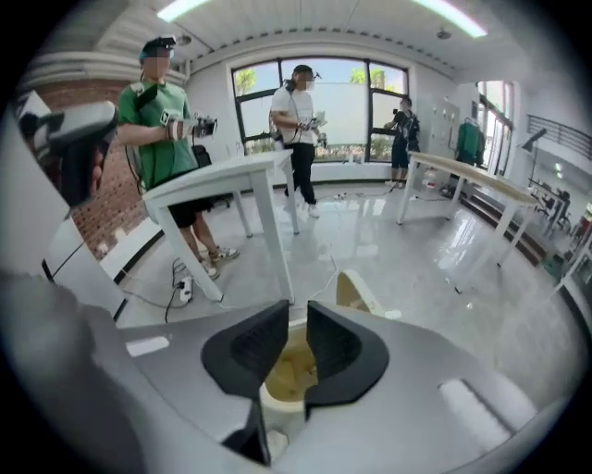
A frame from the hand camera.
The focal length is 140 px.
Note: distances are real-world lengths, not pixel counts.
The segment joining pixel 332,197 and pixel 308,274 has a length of 1.418m.
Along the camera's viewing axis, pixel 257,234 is 1.417m out.
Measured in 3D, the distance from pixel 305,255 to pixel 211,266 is 0.784m.
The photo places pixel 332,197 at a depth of 2.037m.
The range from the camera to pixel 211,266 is 1.011m.
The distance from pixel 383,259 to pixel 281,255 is 0.840m.
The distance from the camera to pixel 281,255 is 0.530m.
